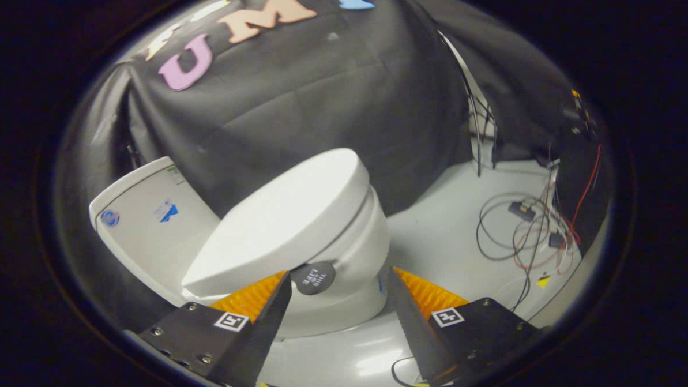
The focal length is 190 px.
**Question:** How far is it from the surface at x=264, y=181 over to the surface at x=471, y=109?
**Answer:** 115.9 centimetres

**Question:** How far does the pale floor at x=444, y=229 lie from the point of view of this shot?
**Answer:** 64.5 centimetres

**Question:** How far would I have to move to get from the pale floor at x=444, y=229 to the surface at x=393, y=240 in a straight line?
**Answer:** 21.2 centimetres

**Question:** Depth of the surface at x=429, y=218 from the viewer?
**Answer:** 74.4 centimetres

